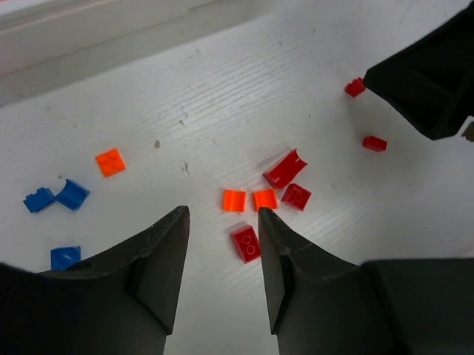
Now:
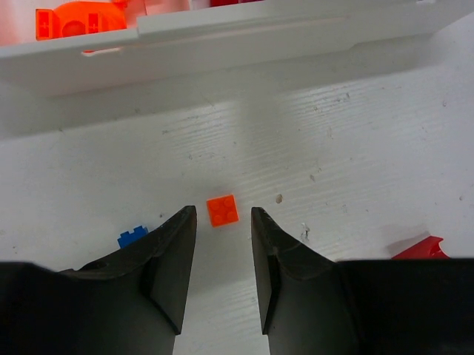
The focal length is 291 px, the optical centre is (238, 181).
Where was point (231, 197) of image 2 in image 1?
[115, 149]
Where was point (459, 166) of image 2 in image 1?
[303, 91]
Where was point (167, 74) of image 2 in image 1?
[35, 60]
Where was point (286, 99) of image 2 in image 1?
[146, 63]
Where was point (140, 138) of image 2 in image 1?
[27, 117]
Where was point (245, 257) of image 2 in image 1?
[138, 196]
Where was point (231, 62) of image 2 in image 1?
[88, 41]
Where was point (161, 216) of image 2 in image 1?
[60, 177]
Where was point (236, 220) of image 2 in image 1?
[123, 168]
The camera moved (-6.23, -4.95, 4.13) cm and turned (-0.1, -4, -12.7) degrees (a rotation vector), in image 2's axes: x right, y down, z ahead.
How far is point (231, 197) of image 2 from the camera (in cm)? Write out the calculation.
Same point in image 1: (115, 149)
Lens distortion: small
Corrected for the turn = (115, 149) rotated by (0.1, 4, 12.7) degrees = (148, 126)
Parallax in x = 148 - 231 = -83 px
Pixels from centre = 148 - 238 = -90 px
Depth = (focal length · move right - pixels from centre · move ahead) / parallax = (291 · (-6.23) - (-90) · 4.13) / (-83) = (-1812.93 - (-371.7)) / (-83) = -1441.23 / (-83) = 17.4 cm
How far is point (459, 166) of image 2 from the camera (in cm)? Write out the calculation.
Same point in image 1: (303, 91)
Lens distortion: small
Corrected for the turn = (303, 91) rotated by (0.1, 4, 12.7) degrees = (343, 108)
Parallax in x = 343 - 459 = -116 px
Pixels from centre = 343 - 238 = 105 px
Depth = (focal length · move right - pixels from centre · move ahead) / parallax = (291 · (-6.23) - 105 · 4.13) / (-116) = (-1812.93 - 433.65) / (-116) = -2246.58 / (-116) = 19.4 cm
